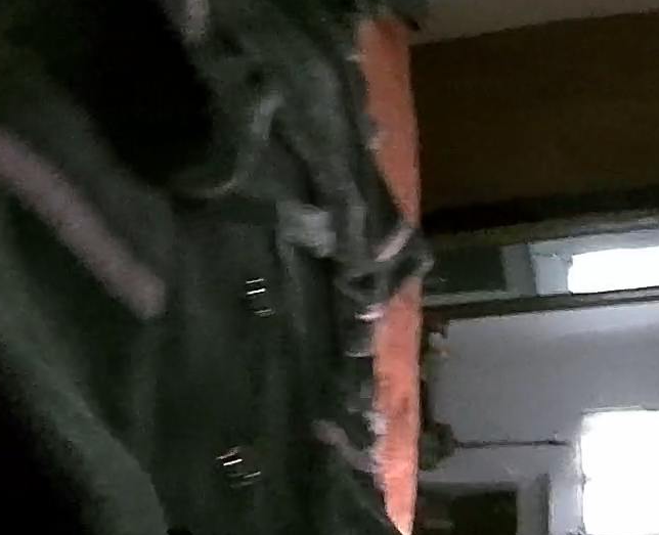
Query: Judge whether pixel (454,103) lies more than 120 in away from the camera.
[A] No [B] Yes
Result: A
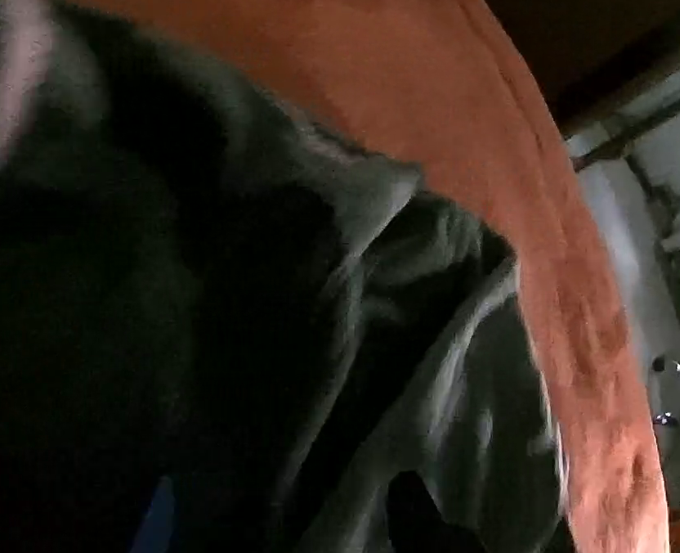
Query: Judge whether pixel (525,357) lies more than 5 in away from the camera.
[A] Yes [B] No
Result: A
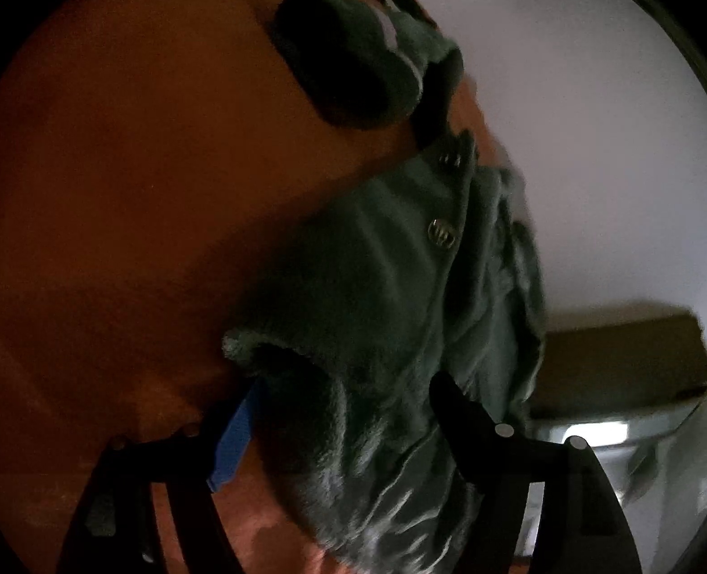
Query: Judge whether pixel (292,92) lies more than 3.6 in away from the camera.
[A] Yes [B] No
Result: A
